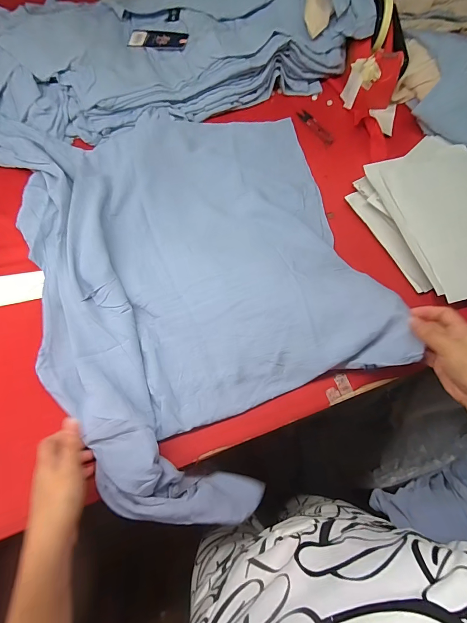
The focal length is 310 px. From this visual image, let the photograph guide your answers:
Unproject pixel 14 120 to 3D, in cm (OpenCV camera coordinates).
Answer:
(-40.8, -35.6, 58.4)

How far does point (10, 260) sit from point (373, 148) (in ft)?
2.239

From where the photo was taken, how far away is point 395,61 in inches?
22.38

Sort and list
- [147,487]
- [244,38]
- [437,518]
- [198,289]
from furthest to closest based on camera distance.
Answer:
[244,38], [437,518], [198,289], [147,487]

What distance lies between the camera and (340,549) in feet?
0.848

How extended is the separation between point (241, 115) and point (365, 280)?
0.423m

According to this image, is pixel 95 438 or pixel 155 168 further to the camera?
pixel 155 168

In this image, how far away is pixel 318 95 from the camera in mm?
652

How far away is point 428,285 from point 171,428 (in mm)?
431

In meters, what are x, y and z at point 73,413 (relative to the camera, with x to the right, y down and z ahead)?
(-0.214, 0.135, 0.418)

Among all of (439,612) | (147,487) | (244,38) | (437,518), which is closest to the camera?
(439,612)

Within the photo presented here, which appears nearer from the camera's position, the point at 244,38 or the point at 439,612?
the point at 439,612

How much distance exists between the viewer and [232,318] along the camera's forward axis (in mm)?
454

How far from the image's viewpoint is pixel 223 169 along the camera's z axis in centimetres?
56.5

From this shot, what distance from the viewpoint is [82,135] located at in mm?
590

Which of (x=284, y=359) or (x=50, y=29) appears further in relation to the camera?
(x=50, y=29)

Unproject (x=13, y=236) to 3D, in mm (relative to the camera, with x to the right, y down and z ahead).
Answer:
(-384, -131, 545)

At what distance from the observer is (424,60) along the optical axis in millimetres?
573

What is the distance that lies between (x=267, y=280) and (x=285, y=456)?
33.57 inches

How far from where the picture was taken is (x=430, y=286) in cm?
47.3

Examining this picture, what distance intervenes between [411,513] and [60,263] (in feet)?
2.391

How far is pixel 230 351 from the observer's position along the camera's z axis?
0.445m

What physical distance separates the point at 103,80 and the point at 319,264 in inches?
20.44
